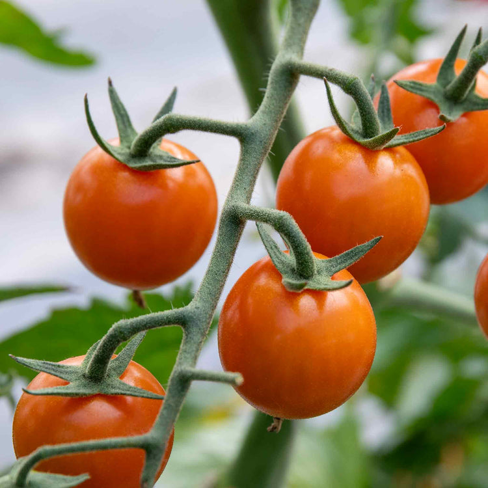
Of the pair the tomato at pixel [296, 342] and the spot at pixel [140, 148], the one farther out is the spot at pixel [140, 148].
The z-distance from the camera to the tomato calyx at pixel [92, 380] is 18.8 centimetres.
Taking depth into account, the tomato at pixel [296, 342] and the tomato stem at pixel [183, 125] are 4.6 centimetres apart.
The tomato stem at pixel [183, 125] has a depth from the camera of 19.4 centimetres.
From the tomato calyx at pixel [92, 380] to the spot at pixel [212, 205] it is 6.1 centimetres.
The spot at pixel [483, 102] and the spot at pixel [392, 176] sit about 3.3 centimetres from each other.
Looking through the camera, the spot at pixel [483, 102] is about 22.1 centimetres away.
